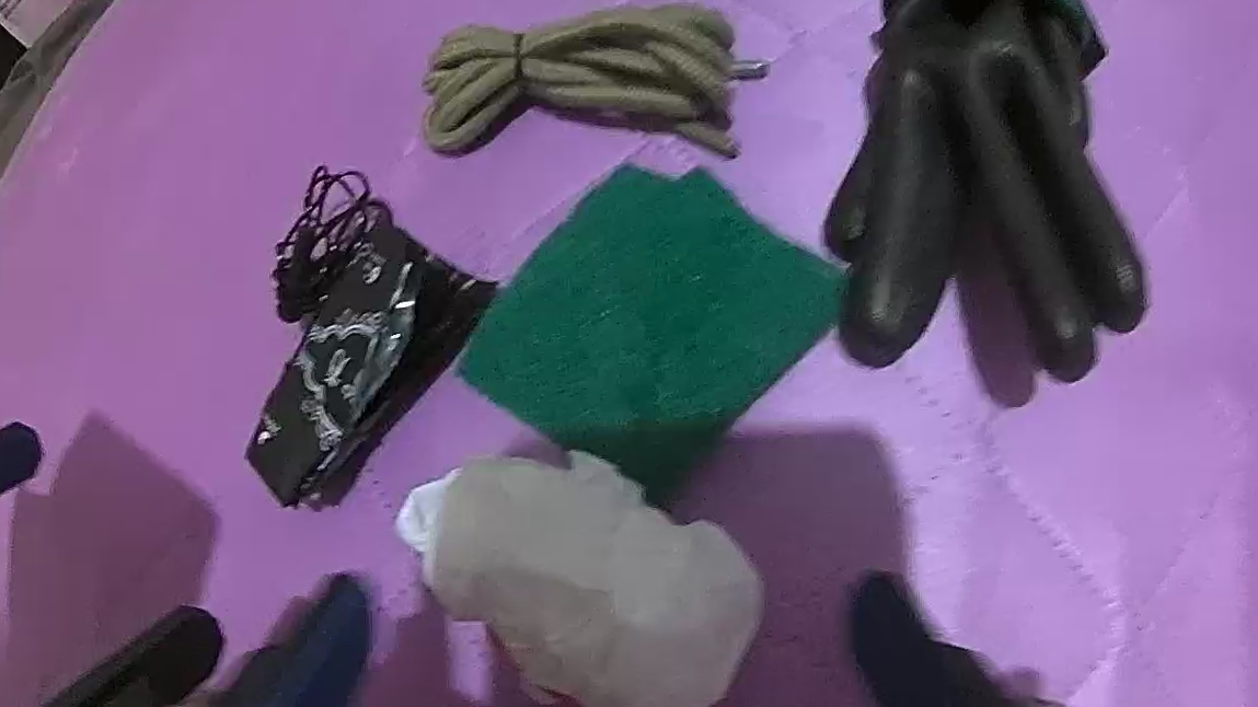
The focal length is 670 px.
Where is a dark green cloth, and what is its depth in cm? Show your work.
Location: (660, 311)
Edge pixels: (563, 447), (740, 207)
Apparent size = √((740 - 563)² + (447 - 207)²) = 298 px
Actual size ≈ 7.2 cm
Distance from the camera = focal length · actual size / apparent size = 670 · 7.2 / 298 = 16.2 cm
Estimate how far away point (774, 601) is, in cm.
13.4
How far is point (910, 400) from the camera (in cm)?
14.3
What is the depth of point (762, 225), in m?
0.155
